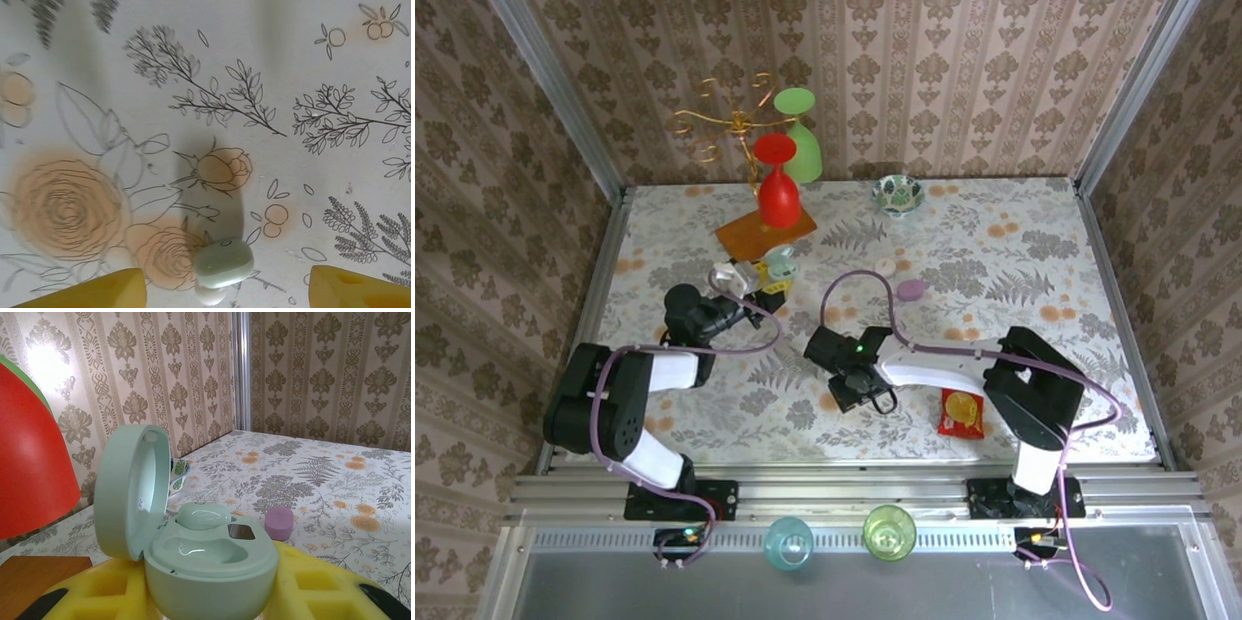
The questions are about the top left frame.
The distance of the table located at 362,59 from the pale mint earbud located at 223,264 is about 8.4 centimeters.
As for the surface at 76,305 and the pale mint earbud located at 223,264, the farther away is the pale mint earbud located at 223,264.
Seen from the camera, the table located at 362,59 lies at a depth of 10.0 centimeters.
